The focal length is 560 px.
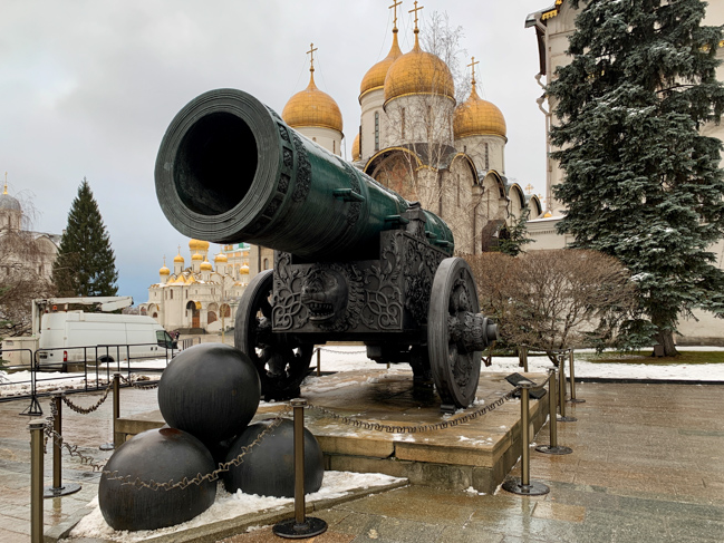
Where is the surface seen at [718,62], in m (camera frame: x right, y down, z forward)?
(10.48, -6.12, 16.32)

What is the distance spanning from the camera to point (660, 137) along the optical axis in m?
15.4

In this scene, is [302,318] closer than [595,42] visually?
Yes

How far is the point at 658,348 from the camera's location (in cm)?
1568

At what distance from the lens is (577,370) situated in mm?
13248

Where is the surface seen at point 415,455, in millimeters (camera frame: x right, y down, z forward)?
(385, 1323, 3995)

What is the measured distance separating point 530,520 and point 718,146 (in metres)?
16.6

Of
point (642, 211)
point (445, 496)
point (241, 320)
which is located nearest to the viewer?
point (445, 496)

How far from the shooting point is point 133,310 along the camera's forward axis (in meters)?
54.4

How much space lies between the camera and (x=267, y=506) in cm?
336

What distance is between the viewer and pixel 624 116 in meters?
15.7

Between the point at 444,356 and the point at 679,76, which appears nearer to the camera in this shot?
the point at 444,356

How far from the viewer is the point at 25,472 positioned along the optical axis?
4931 millimetres

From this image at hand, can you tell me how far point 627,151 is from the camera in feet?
52.3

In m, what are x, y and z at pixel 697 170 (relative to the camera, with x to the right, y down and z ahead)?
(9.63, -2.91, 15.94)

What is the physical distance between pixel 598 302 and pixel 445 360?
10323 millimetres

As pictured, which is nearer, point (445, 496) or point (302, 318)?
point (445, 496)

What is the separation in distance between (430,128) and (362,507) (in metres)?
17.6

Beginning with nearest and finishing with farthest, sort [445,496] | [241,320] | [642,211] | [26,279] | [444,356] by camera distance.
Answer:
[445,496] < [444,356] < [241,320] < [642,211] < [26,279]

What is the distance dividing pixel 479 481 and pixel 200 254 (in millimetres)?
64884

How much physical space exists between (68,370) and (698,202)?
64.0 ft

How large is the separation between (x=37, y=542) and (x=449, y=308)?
3434 millimetres

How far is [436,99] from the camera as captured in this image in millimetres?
21081
